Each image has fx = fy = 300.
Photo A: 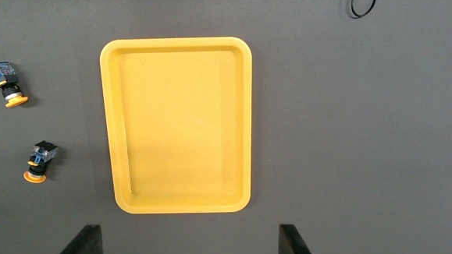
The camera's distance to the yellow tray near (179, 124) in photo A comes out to 58.1 centimeters.
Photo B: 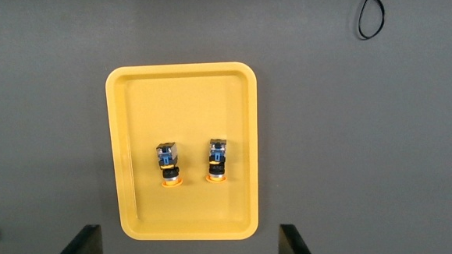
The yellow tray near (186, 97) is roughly 26.4 centimeters across.
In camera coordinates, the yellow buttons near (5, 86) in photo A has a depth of 54.3 centimeters.
